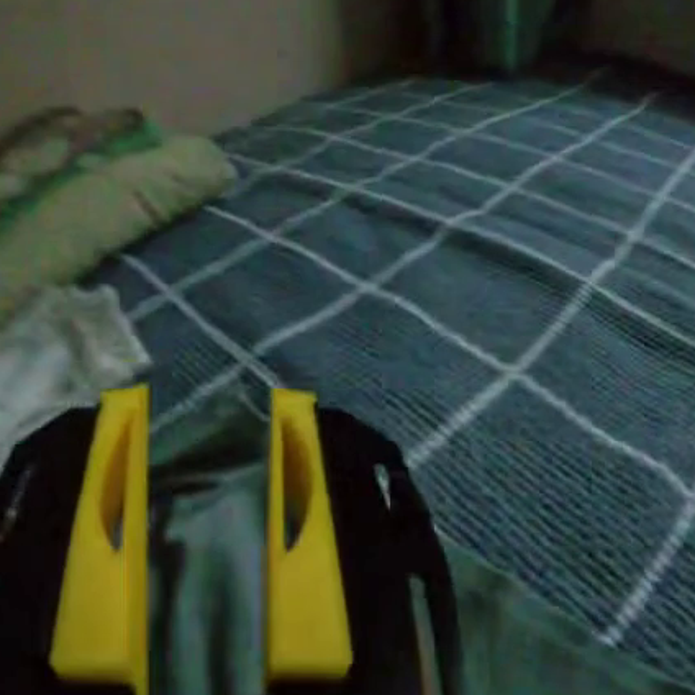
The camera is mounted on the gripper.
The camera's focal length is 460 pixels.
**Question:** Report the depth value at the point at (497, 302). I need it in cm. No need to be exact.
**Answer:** 47cm

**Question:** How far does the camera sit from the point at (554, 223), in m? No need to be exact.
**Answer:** 0.58m

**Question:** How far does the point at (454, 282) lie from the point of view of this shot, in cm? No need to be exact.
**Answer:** 50cm

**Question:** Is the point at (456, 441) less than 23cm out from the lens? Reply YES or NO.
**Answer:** NO

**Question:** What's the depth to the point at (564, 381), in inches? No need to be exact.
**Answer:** 16in

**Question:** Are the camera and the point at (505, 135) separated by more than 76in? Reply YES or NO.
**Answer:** NO

